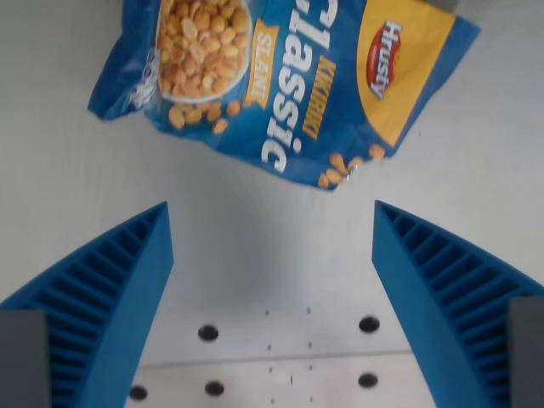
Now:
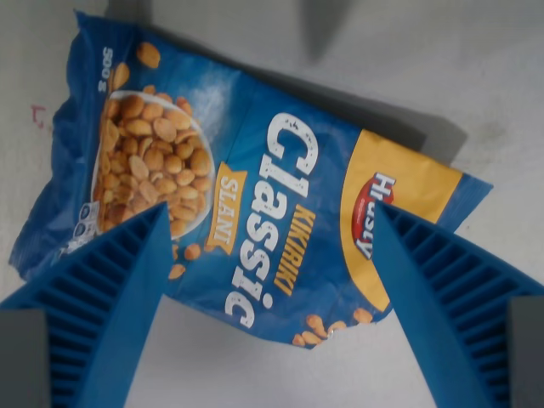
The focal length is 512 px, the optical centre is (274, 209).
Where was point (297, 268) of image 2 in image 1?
[321, 114]
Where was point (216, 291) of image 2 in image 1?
[253, 141]
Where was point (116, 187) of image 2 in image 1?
[170, 48]
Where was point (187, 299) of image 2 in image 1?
[229, 150]
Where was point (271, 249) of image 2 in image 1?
[299, 100]
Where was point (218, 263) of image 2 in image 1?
[255, 117]
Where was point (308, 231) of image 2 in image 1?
[330, 81]
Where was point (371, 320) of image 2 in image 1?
[384, 155]
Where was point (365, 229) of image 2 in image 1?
[378, 73]
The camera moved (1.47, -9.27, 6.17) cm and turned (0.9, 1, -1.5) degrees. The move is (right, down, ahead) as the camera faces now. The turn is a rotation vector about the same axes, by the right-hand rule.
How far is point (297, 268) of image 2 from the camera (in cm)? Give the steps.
Match in image 1: (321, 114)
Lens distortion: small
Without the rotation = (321, 114) rotated by (-0.9, -1, 1.5) degrees = (314, 124)
Disparity in y = 124 - 268 = -144 px
Pixels from centre = 124 - 209 = -85 px
Depth = (focal length × move down - pixels from centre × move ahead) / disparity = (512 × (-9.27) - (-85) × 6.17) / (-144) = (-4746.24 - (-524.45)) / (-144) = -4221.79 / (-144) = 29.3 cm
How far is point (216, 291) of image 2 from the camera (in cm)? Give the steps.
Match in image 1: (253, 141)
Lens distortion: small
Without the rotation = (253, 141) rotated by (-0.9, -1, 1.5) degrees = (246, 148)
Disparity in y = 148 - 291 = -143 px
Pixels from centre = 148 - 209 = -61 px
Depth = (focal length × move down - pixels from centre × move ahead) / disparity = (512 × (-9.27) - (-61) × 6.17) / (-143) = (-4746.24 - (-376.37)) / (-143) = -4369.87 / (-143) = 30.6 cm
